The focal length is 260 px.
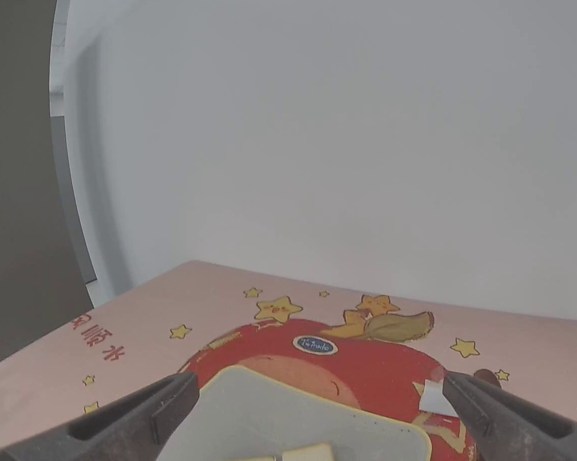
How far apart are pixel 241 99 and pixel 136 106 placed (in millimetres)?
324

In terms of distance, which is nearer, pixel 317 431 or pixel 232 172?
pixel 317 431

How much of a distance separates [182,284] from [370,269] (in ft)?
1.043

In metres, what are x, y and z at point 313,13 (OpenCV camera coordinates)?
(0.030, -0.350, 0.350)

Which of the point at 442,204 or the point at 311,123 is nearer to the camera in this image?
the point at 442,204

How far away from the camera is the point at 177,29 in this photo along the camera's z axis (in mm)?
463

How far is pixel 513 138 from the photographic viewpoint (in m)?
0.282

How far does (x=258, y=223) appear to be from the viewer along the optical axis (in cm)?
53.6

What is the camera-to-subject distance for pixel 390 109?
0.355 m

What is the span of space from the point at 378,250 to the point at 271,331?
25.1 centimetres

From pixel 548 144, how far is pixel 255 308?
0.476m

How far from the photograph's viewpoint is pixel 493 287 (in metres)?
0.348

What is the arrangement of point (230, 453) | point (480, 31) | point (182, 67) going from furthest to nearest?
point (182, 67), point (480, 31), point (230, 453)

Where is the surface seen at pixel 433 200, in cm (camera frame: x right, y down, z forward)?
(22.5, -5.0, 37.0)

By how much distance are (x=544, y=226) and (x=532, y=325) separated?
17.6cm

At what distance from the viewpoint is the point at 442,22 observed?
0.897 feet

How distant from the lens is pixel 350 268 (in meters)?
0.463

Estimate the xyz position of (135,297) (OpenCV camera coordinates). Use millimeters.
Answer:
(-234, 97, 363)

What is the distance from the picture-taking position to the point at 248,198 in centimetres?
53.2

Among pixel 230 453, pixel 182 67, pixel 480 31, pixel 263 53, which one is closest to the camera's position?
pixel 230 453

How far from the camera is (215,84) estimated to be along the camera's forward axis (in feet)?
1.558

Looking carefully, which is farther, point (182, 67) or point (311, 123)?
point (182, 67)

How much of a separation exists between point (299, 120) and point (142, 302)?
37.7 cm
